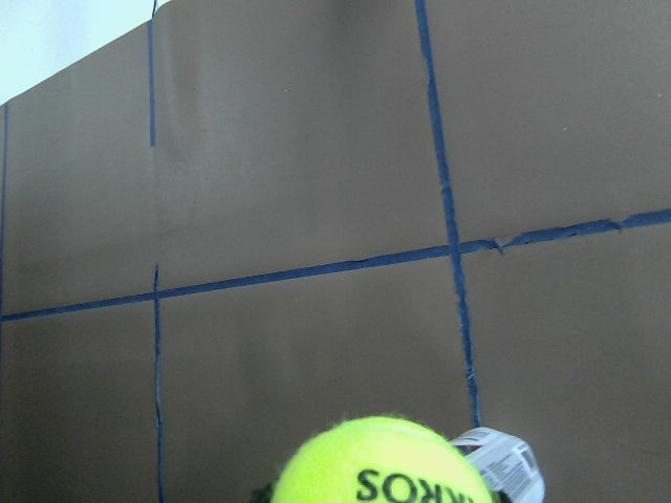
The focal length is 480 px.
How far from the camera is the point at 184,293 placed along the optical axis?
0.61m

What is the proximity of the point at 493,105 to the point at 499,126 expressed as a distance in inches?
0.83

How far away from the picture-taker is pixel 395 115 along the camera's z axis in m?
0.48

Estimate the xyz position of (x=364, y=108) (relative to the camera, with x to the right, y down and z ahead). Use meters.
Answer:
(0.029, -0.147, 0.504)

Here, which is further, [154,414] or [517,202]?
[154,414]

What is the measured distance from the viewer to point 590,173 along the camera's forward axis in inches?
15.34

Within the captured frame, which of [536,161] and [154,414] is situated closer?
[536,161]

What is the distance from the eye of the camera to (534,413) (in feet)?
1.29

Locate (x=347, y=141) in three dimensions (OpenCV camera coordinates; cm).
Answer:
(1.2, -11.4, 51.1)

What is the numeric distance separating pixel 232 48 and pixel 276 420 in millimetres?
452

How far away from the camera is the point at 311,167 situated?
1.743 ft

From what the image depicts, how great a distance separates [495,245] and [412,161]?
11.5 cm

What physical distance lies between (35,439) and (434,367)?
0.66 m

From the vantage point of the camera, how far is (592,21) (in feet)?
1.31

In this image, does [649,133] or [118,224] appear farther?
[118,224]

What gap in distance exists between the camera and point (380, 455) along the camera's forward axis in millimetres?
87

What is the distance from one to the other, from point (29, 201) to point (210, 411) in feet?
1.73

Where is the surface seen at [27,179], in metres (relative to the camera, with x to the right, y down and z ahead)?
(-0.532, -0.121, 0.833)

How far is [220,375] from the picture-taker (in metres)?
0.57

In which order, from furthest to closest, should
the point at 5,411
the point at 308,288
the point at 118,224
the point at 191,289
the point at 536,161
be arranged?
the point at 5,411
the point at 118,224
the point at 191,289
the point at 308,288
the point at 536,161

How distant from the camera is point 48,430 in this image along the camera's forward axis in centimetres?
72.9

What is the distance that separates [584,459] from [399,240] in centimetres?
23.5

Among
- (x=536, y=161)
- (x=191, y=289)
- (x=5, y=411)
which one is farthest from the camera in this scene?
(x=5, y=411)
